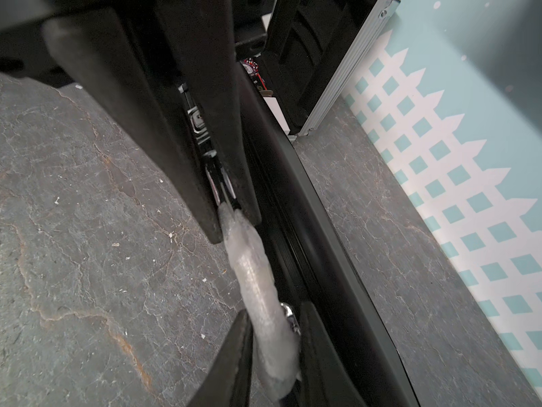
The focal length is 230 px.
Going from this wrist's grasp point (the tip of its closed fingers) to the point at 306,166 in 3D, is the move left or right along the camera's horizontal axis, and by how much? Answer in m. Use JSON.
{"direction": "right", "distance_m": 0.066}

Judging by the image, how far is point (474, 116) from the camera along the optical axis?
43.0 centimetres

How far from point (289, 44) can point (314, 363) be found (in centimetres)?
46.7

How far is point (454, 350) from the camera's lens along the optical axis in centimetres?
37.2

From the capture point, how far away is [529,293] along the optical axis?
423mm

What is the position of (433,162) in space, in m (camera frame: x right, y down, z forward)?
(0.363, -0.085, 0.502)

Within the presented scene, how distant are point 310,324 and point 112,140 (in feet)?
1.082

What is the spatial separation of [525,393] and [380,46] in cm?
69.4

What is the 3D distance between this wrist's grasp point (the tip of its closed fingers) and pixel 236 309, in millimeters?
189

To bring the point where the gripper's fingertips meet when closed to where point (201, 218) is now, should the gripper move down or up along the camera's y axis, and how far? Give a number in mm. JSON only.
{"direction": "up", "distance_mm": 42}

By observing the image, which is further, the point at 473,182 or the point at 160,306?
the point at 473,182

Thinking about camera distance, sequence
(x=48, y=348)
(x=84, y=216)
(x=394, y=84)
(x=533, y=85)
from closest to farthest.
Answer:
(x=48, y=348)
(x=84, y=216)
(x=533, y=85)
(x=394, y=84)

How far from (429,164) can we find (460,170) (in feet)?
0.187

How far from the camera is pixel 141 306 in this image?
0.767 feet

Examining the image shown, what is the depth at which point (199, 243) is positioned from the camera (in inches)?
11.15

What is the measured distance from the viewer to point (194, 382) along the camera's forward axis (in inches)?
8.85

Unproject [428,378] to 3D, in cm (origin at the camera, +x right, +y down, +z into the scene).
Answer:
(22.7, 23.3, 33.0)

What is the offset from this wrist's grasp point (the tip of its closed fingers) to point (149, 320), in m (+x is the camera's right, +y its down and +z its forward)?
(-0.123, 0.061, 0.135)

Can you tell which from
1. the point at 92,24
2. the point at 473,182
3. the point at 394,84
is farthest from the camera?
the point at 394,84

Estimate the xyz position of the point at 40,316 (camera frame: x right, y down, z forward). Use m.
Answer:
(-0.202, 0.092, 0.203)

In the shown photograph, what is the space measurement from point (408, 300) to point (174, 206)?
0.391 m

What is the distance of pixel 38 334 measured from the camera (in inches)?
7.78

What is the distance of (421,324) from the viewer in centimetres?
36.9

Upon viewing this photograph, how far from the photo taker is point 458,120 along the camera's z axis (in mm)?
450

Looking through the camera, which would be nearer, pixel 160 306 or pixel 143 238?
pixel 160 306

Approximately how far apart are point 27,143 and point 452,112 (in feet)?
2.241

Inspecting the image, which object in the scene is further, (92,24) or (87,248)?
(87,248)
